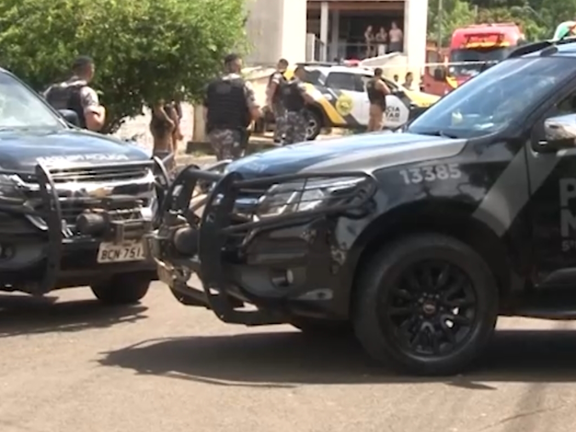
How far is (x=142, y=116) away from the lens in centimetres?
2315

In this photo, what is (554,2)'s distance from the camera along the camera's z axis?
79.4 meters

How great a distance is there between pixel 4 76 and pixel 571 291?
513 centimetres

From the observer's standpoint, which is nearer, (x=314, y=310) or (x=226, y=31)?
(x=314, y=310)

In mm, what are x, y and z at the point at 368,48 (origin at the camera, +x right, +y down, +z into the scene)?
(3487, -7294, 66324)

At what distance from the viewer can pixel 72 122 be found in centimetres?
1175

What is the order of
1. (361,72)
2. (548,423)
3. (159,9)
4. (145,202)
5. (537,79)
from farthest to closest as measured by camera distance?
(361,72)
(159,9)
(145,202)
(537,79)
(548,423)

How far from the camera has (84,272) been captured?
9902 mm

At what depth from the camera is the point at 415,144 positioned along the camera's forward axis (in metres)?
8.36

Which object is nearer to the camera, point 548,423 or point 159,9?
point 548,423

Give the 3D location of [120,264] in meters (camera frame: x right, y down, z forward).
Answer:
(-1.11, 0.32, 10.05)

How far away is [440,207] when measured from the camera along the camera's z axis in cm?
808

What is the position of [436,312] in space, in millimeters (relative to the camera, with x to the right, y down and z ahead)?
(782, 512, 8095)

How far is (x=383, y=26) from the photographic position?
6745 centimetres

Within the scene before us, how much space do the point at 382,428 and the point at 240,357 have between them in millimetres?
2019

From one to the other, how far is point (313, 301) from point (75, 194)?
94.8 inches

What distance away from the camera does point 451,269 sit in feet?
26.6

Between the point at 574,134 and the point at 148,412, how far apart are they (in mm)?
2679

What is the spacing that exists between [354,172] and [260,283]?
0.78m

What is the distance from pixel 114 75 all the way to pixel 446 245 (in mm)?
12658

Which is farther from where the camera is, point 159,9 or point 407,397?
point 159,9

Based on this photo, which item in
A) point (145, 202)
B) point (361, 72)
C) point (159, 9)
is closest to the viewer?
point (145, 202)

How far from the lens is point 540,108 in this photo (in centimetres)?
835
